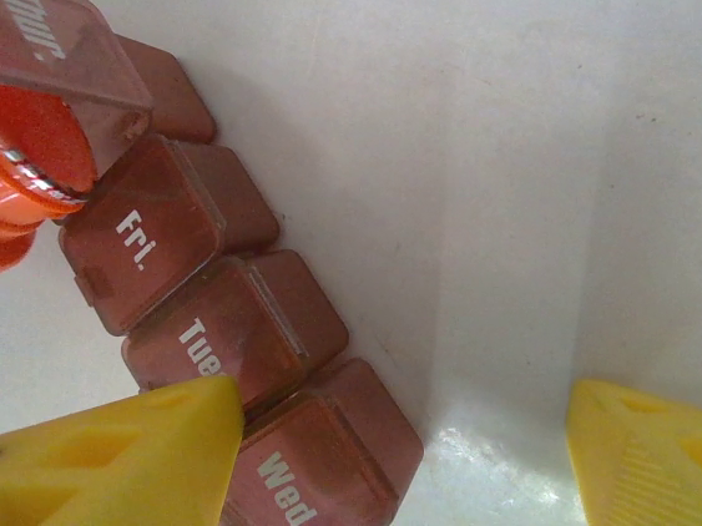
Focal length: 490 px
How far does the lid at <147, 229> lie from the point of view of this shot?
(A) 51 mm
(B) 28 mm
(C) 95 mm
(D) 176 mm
(C)

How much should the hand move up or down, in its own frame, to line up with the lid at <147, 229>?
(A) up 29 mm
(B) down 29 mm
(A)

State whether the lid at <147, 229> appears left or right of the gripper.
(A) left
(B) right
(A)

